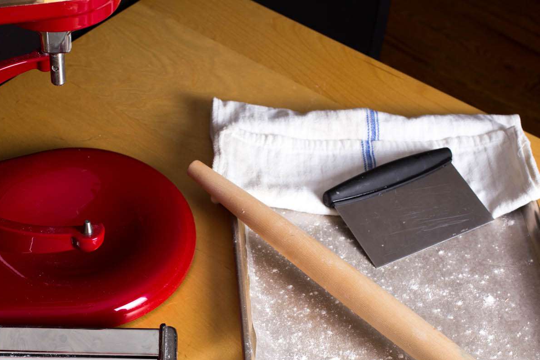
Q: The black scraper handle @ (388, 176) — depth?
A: Maybe 120.6 centimeters.
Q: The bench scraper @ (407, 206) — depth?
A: Maybe 119.3 centimeters.
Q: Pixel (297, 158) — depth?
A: Maybe 124.3 centimeters.
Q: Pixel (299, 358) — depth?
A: Maybe 107.3 centimeters.
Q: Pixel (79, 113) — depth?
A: Maybe 129.0 centimeters.
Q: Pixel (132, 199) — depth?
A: Maybe 115.5 centimeters.
